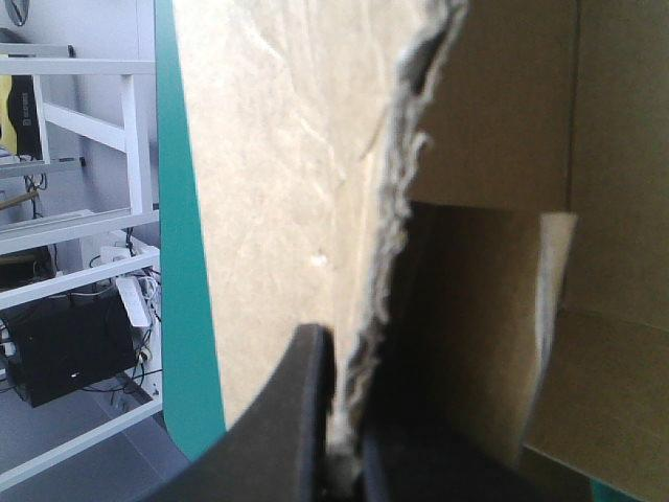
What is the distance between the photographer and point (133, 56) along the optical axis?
2.428 m

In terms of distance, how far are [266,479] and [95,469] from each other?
3435 millimetres

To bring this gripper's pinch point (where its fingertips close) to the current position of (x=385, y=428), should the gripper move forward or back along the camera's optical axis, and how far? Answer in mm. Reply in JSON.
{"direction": "back", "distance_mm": 45}

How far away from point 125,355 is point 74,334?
321mm

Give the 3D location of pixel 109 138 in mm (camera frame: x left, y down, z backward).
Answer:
(1125, -442, -2649)

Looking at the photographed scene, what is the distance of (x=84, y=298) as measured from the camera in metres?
2.579

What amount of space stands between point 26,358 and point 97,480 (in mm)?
951

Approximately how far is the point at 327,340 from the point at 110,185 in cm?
311.9

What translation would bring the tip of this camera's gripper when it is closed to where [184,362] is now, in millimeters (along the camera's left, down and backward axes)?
(165, 122, -463)

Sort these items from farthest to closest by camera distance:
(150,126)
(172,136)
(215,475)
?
(150,126) > (172,136) > (215,475)

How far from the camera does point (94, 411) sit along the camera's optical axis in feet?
10.270

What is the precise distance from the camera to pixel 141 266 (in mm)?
2500

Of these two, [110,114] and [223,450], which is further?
[110,114]

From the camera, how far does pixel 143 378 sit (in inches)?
112.02

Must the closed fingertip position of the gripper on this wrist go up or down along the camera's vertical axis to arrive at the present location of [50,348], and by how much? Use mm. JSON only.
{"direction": "down", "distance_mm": 563}

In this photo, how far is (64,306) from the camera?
253.0cm

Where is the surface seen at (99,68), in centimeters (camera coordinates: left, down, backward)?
(94.2, -64.2, -213.4)

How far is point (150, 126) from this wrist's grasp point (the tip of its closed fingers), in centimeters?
251.2

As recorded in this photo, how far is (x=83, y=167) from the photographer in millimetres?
3214

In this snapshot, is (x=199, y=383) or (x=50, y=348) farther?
(x=50, y=348)

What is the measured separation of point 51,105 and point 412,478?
11.761ft

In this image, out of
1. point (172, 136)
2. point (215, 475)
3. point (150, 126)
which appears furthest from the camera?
point (150, 126)

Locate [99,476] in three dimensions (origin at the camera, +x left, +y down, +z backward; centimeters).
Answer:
(129.8, 141.7, -294.4)

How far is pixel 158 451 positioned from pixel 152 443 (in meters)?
0.057

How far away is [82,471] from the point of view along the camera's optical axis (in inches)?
114.24

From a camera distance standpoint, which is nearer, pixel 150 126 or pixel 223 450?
pixel 223 450

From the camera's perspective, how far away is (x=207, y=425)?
57.4 centimetres
